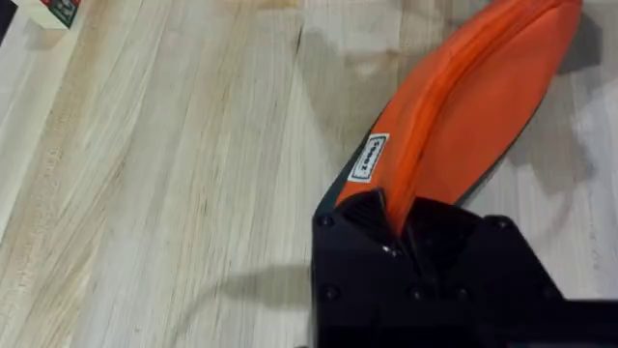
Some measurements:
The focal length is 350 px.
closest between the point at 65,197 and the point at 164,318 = The point at 164,318
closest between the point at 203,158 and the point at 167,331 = The point at 167,331
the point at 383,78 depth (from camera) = 30.8 centimeters
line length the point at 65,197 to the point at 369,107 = 27.6 centimeters
